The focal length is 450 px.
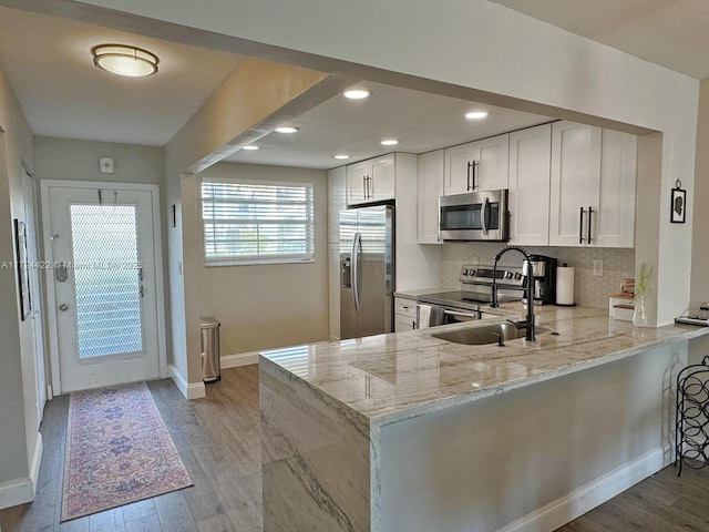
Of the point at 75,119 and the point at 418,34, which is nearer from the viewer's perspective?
the point at 418,34

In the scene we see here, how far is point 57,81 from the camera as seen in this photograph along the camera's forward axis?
2.77 meters

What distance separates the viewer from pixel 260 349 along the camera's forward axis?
536 centimetres

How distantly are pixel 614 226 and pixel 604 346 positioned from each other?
3.85 ft

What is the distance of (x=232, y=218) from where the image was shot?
5.11 m

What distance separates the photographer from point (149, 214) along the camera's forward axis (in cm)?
468

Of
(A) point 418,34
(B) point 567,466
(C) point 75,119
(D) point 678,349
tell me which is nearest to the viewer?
(A) point 418,34

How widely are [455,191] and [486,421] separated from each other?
8.51ft

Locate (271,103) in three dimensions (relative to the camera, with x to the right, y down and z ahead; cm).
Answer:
(-40, -78, 218)

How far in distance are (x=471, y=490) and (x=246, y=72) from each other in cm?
239

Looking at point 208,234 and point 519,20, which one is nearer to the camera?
point 519,20

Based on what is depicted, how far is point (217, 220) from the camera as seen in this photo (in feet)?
16.5

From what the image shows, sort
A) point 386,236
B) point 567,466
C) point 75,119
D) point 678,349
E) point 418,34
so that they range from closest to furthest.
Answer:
point 418,34, point 567,466, point 678,349, point 75,119, point 386,236

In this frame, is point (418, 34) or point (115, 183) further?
point (115, 183)

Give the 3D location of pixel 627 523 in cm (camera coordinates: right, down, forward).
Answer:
(139, 131, 230)

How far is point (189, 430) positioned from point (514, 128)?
136 inches

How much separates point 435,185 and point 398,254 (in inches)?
29.9

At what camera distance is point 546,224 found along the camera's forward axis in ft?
11.3

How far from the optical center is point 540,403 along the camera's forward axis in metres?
2.18

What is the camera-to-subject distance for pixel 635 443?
266cm

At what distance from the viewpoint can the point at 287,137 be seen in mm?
3783

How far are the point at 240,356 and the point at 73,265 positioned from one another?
1.95m

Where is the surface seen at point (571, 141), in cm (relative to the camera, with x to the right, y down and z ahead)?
(155, -89, 322)
